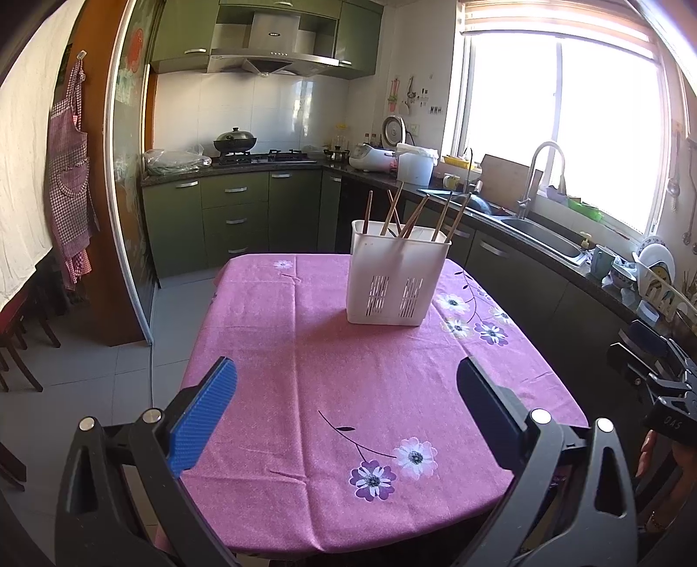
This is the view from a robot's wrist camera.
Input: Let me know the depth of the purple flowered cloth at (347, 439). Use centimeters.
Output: About 26.3cm
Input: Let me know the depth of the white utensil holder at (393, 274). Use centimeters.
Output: About 39.0cm
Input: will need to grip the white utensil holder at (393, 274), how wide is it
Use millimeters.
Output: About 137mm
